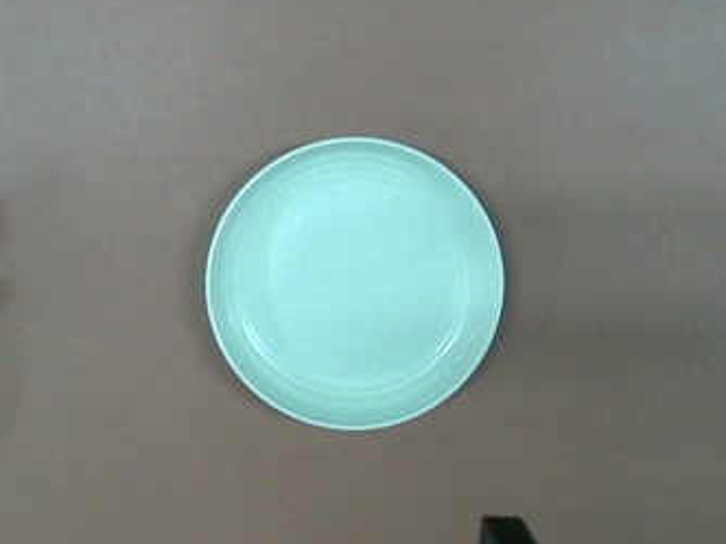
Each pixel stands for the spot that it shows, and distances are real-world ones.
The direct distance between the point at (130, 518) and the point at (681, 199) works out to 451 millimetres.
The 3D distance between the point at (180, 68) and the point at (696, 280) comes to 385 millimetres.
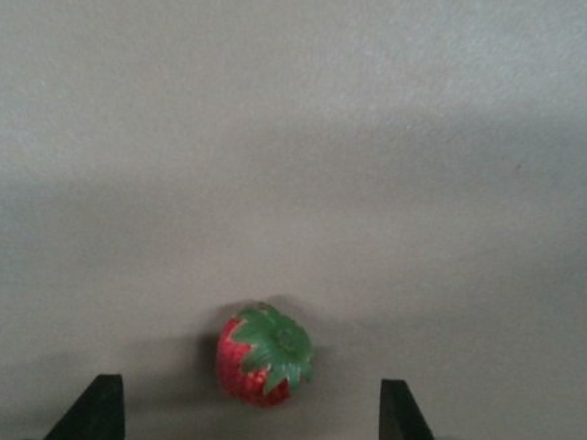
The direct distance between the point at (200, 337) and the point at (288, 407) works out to 42 millimetres.
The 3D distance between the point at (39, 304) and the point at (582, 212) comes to 196 millimetres.
